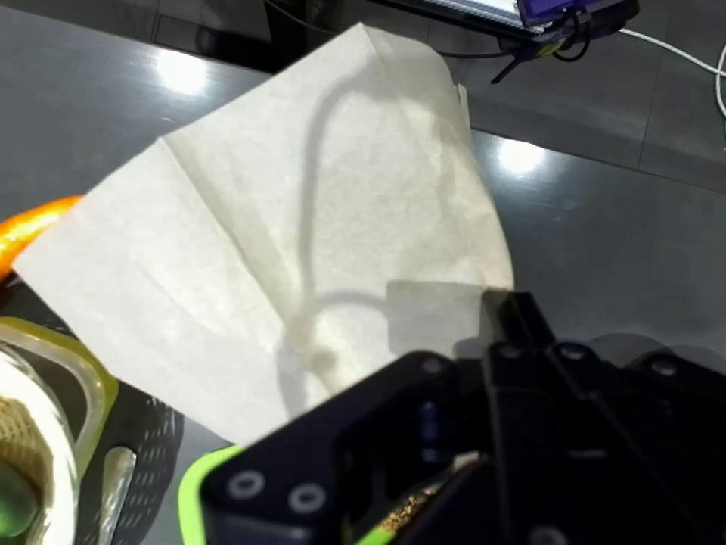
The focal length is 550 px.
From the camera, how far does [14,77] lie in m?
0.391

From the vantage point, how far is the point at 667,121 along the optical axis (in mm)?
1313

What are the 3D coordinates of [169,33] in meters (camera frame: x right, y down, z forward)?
(-0.408, -0.506, 1.218)

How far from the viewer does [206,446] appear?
407 millimetres

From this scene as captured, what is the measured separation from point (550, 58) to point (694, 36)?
1.275ft

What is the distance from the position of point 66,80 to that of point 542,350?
386 mm

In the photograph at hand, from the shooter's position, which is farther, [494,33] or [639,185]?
[494,33]

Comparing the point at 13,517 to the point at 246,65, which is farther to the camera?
the point at 246,65

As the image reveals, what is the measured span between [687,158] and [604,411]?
147.8cm

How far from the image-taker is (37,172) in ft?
1.291

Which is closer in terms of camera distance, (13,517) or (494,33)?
(13,517)

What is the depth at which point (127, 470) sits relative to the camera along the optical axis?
404 millimetres

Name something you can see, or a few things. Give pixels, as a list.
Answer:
- paper (268, 226)

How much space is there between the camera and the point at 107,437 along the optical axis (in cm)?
40.3

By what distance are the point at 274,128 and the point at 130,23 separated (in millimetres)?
1227

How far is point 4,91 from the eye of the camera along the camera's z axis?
39.1 cm

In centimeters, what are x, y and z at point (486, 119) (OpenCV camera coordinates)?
(29.0, -35.7, 127.8)

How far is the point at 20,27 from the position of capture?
0.389m
